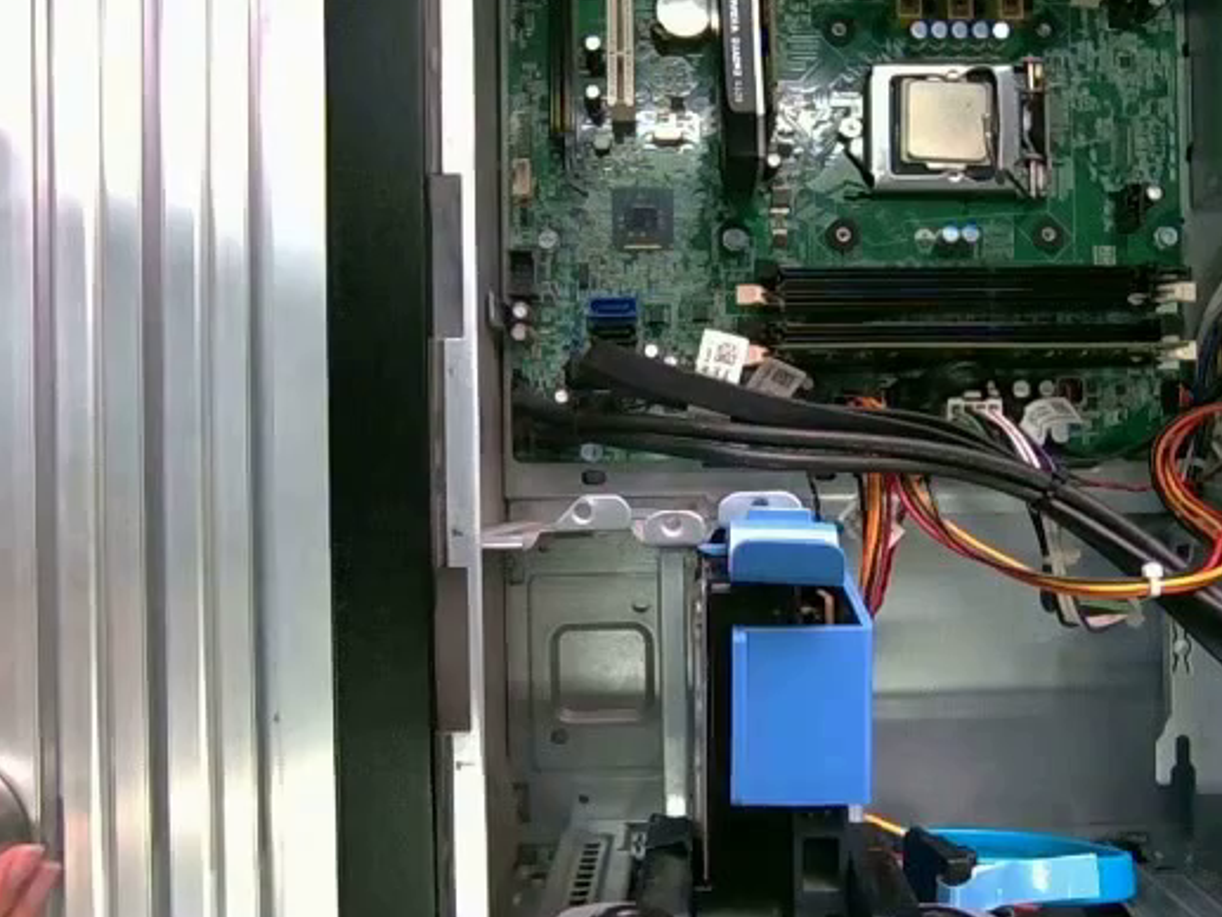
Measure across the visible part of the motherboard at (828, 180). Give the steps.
True size ≈ 24.3 cm
Endpoints: (507, 180), (1180, 180)
Size in the image = 1180 − 507 = 673 px
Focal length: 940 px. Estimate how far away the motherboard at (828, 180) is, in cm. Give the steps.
Distance from the camera = focal length × true size / size in the image = 940 × 24.3 / 673 = 33.9 cm
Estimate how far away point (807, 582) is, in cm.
14.0
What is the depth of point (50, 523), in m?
0.342
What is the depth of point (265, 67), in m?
0.347
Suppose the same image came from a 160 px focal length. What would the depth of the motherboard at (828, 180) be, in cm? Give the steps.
Distance from the camera = focal length × true size / size in the image = 160 × 24.3 / 673 = 5.8 cm
